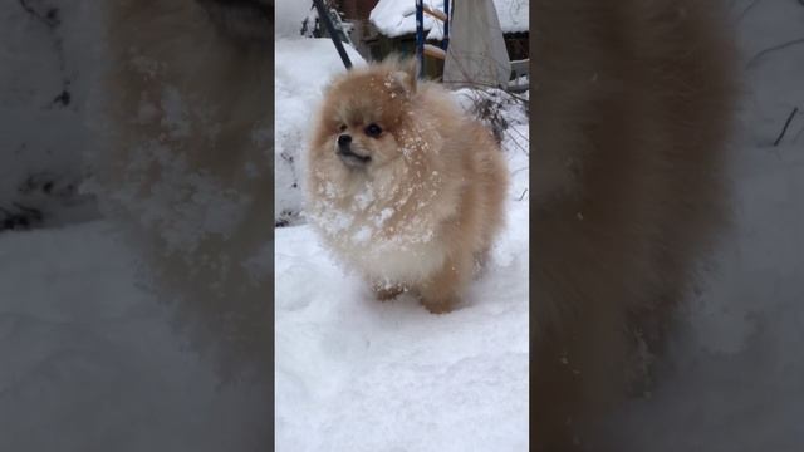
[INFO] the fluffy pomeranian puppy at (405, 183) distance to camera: 1.000 metres
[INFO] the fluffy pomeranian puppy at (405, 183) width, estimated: 0.220 metres
